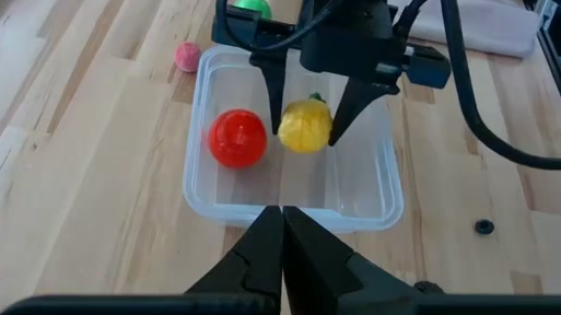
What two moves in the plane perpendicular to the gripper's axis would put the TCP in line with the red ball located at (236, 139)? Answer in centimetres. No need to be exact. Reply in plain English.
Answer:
The sideways and vertical offset from the gripper's axis to the red ball located at (236, 139) is 3 cm left and 4 cm down.
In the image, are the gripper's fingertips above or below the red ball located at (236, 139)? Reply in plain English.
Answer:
The gripper's fingertips appear below the red ball located at (236, 139) in the image.
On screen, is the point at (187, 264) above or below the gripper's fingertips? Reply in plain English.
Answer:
In the shot, the point at (187, 264) is below the gripper's fingertips.
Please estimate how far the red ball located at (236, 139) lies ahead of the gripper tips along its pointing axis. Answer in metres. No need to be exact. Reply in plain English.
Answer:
Depth-wise, along the approach, the red ball located at (236, 139) lies in front of the fingers by 0.22 m.
